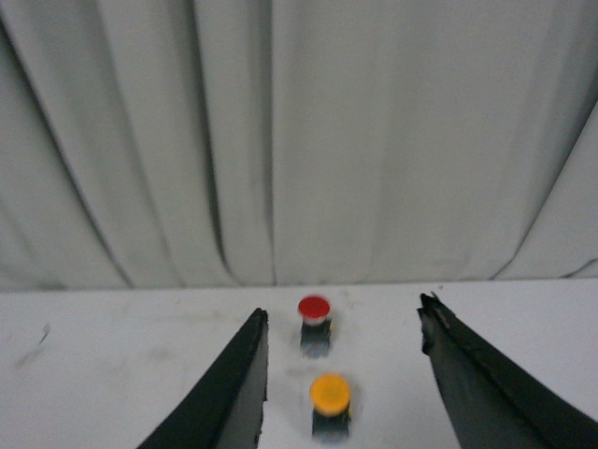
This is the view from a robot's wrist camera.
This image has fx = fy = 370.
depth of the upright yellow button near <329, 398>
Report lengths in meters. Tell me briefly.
0.342 m, roughly.
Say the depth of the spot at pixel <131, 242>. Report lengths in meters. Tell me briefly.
Roughly 0.508 m from the viewpoint.
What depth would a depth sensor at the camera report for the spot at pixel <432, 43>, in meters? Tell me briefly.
It's about 0.349 m away.
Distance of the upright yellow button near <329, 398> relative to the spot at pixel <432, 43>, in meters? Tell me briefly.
Approximately 0.346 m.
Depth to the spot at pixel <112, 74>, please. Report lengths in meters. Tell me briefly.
It's roughly 0.373 m from the lens.
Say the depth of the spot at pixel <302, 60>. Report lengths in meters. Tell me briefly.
0.358 m.
